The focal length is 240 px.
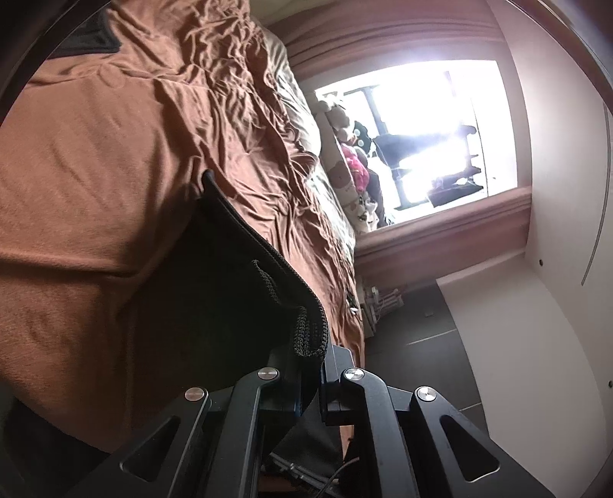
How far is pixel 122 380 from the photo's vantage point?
0.423 feet

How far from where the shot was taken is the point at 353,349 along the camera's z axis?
922mm

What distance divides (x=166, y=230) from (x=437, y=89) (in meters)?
2.55

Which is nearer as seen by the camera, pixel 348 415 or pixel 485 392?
pixel 348 415

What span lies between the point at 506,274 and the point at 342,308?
2.16 m

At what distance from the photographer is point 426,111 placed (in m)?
1.76

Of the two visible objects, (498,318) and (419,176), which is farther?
(419,176)

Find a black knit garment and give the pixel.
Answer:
(229, 287)

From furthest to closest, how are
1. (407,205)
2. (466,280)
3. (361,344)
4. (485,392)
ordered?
(407,205)
(466,280)
(485,392)
(361,344)

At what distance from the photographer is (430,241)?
1840 millimetres

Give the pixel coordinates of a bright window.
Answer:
(440, 126)

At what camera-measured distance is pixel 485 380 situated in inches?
49.29

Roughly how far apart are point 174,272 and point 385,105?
2.44 m

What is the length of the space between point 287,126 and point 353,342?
3.041ft

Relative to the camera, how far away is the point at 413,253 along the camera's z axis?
1.93 metres

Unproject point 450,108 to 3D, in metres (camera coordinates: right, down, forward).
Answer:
(1.418, -1.559, 1.641)

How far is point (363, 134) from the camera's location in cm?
196.8

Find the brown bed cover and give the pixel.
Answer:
[95, 172]

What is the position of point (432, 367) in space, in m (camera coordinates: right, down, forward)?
(0.996, 0.813, 1.577)

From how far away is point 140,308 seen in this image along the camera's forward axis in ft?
0.56
